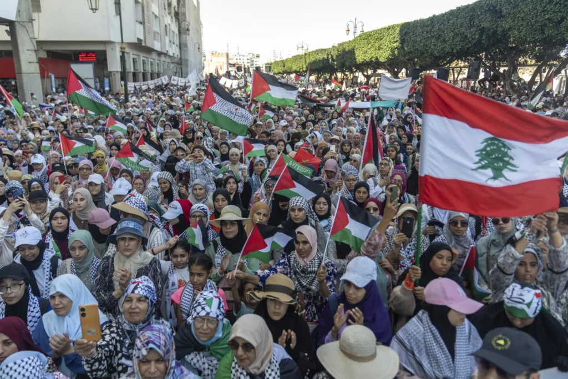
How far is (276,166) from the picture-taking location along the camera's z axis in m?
6.15

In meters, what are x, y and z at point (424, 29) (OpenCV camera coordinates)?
(10.02, -11.42, 31.52)

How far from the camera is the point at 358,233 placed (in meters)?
4.11

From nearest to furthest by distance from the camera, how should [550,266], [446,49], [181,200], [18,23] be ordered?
[550,266]
[181,200]
[18,23]
[446,49]

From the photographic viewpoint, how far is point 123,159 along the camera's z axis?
7344 mm

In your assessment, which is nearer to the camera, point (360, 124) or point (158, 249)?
point (158, 249)

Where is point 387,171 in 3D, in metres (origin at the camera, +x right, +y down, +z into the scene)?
(1.60, -0.28, 6.85)

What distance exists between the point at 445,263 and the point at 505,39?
25458mm

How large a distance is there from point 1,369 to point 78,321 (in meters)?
0.73

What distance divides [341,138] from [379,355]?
28.4ft

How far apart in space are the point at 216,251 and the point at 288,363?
183cm

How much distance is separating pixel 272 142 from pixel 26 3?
18.6 meters

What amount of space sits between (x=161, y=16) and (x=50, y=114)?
37552mm

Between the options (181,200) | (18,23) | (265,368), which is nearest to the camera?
(265,368)

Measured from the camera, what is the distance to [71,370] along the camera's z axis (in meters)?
2.89

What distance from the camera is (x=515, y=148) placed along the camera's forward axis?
326 cm

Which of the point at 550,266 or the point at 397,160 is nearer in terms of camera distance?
the point at 550,266

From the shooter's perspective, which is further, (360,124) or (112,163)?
(360,124)

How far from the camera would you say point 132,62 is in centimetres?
4012

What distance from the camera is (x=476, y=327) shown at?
294 centimetres

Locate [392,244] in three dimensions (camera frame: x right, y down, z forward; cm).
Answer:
(102, 52, 414)

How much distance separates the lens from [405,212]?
442 centimetres

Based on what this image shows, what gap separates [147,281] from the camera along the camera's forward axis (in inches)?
120
